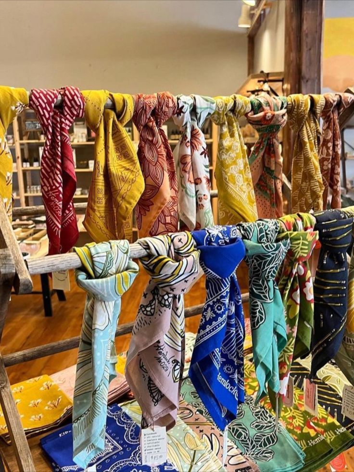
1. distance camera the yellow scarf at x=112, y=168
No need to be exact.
The yellow scarf at x=112, y=168 sits about 1.4 metres away.
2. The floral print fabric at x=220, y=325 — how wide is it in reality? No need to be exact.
It's about 0.1 metres across.
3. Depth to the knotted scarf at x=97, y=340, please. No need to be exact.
I'd estimate 1.2 metres.
